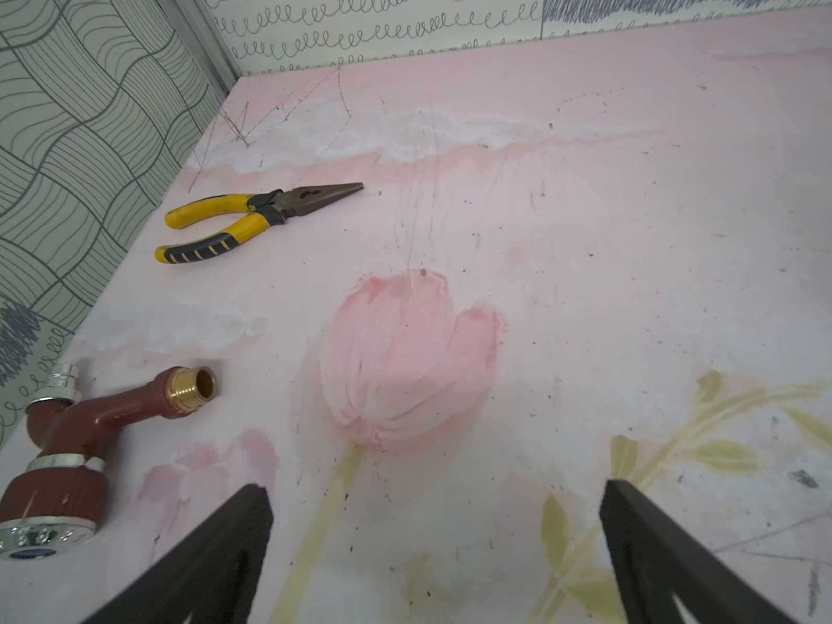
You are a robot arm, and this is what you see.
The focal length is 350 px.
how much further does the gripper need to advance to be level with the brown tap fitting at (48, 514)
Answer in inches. To be level with the brown tap fitting at (48, 514), the gripper must still advance 1.6 in.
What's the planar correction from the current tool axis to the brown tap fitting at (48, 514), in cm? To center the brown tap fitting at (48, 514) on the tool axis, the gripper moves 17.7 cm left and 6.5 cm down.
